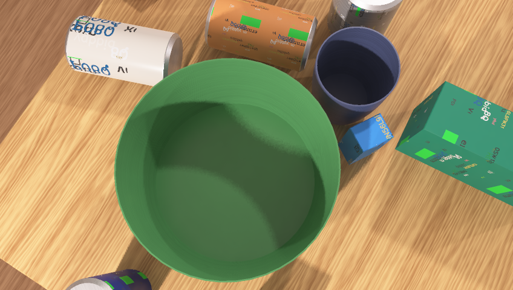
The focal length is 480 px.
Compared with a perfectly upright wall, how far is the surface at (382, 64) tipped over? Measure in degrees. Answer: 3
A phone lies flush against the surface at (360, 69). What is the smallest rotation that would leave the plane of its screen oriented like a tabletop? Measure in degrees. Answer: 82
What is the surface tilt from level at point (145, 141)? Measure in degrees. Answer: 84
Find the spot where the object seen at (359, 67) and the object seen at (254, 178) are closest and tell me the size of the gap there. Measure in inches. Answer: 0.5
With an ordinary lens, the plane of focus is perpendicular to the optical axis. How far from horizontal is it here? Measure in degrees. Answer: 11
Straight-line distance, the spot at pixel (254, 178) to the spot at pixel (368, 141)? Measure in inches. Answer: 5.8
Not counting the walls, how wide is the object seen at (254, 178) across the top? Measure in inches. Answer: 8.3
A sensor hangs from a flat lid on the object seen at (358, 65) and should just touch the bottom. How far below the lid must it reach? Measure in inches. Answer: 4.4
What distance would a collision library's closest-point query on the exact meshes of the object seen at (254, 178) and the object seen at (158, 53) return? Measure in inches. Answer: 1.2
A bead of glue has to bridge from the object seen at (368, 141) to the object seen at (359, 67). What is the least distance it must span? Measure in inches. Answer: 0.3
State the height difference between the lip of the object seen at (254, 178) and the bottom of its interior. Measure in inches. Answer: 4.5
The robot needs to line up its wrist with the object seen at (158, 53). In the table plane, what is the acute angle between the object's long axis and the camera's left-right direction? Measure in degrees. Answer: 12
